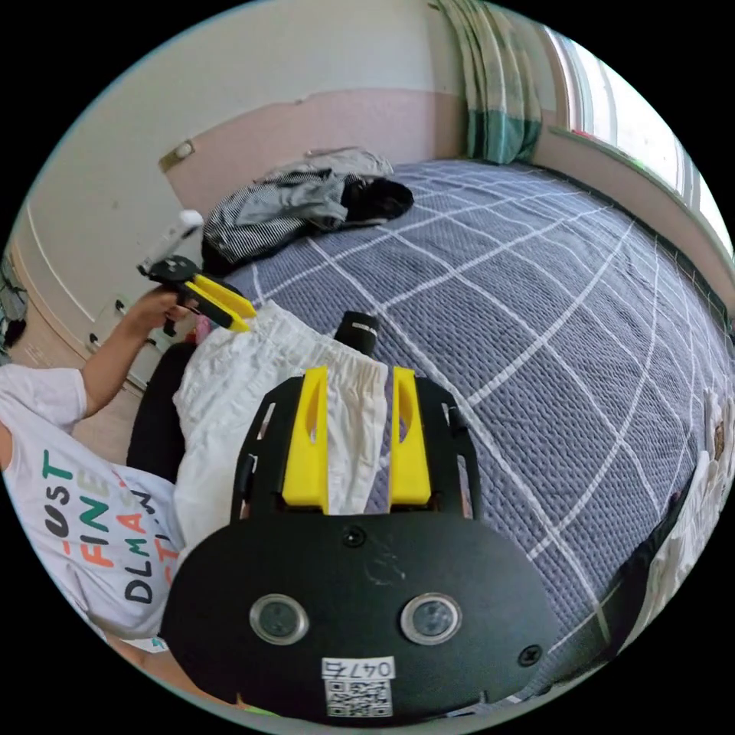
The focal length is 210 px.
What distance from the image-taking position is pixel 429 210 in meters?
0.448

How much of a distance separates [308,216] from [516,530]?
0.667m

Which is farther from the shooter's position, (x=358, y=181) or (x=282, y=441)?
(x=358, y=181)

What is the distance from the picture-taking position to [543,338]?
0.231 metres

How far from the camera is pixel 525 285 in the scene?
0.280 m

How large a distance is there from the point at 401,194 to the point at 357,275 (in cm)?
31.3

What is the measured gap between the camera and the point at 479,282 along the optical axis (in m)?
0.297

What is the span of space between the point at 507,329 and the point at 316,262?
0.364 meters

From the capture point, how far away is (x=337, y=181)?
0.434 metres

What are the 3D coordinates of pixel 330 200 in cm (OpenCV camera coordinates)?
(-9.2, -43.4, 43.0)

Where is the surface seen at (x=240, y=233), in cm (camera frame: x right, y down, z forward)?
(-29.8, -33.0, 38.8)

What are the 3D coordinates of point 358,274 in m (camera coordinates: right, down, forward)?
(-0.014, -0.172, 0.350)

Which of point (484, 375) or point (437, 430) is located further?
point (484, 375)

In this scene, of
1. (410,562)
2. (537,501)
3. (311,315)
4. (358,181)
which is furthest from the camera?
(358,181)

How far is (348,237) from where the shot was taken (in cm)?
43.2

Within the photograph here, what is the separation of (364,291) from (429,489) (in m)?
0.314

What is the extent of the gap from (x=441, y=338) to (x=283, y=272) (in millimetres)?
345

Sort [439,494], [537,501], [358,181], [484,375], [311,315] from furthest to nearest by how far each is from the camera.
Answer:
1. [358,181]
2. [311,315]
3. [484,375]
4. [537,501]
5. [439,494]

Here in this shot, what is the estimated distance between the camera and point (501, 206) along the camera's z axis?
0.434 meters

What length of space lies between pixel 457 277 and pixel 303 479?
35.4 centimetres

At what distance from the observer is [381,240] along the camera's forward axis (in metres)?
0.399

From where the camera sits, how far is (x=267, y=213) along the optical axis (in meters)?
0.403

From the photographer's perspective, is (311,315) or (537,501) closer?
(537,501)
